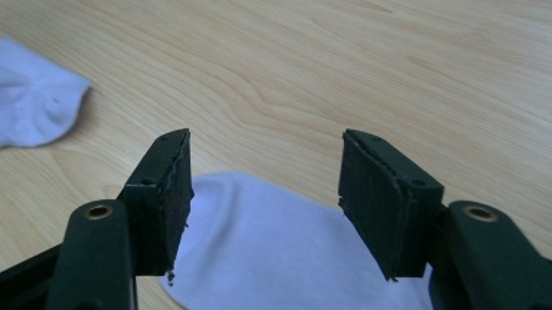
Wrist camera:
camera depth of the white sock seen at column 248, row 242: 17.8 centimetres
